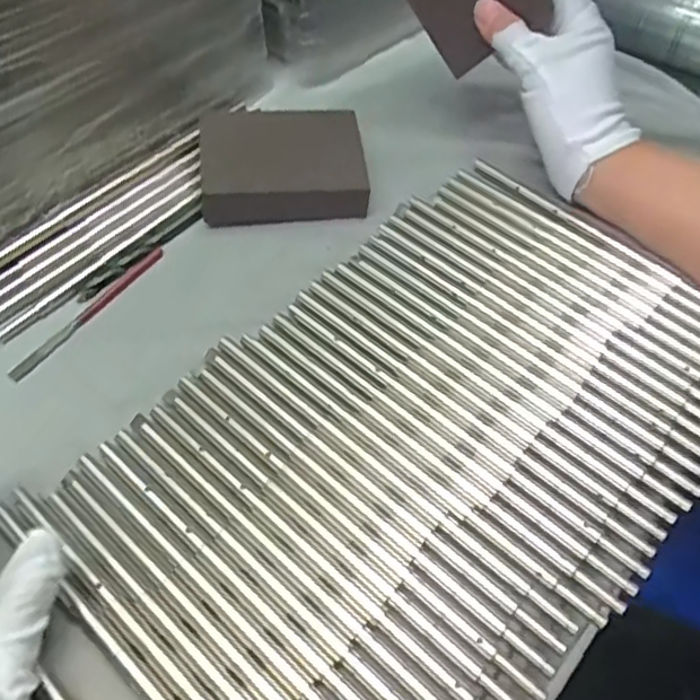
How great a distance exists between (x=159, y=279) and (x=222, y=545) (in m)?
0.169

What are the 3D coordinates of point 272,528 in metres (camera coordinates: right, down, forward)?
(-0.034, 0.078, 0.314)

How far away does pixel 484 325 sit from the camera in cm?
38.1

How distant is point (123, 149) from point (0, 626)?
289 millimetres

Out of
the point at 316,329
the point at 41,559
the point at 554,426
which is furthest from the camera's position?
the point at 316,329

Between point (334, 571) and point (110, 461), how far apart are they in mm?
117

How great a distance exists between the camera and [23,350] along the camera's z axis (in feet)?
1.233

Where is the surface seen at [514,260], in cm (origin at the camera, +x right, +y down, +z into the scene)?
(9.2, -5.0, 40.8)

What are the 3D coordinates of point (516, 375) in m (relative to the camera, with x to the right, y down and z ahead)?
(0.083, 0.013, 0.361)

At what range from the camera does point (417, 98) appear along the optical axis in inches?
19.52

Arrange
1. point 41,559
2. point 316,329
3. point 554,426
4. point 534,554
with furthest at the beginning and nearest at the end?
point 316,329 > point 554,426 > point 534,554 > point 41,559

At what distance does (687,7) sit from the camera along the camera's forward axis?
0.521 m

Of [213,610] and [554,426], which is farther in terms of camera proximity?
[554,426]

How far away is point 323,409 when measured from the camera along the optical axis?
0.352 metres

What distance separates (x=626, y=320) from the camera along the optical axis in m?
0.382

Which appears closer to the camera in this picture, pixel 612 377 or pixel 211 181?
pixel 612 377

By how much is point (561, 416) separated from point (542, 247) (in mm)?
110

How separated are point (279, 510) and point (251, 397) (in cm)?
6.2

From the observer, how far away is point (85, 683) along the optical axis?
0.281 metres

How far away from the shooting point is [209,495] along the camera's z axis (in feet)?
1.065

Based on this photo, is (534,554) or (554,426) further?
(554,426)

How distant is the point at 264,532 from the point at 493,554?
0.099 m

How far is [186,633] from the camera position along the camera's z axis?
28.8cm
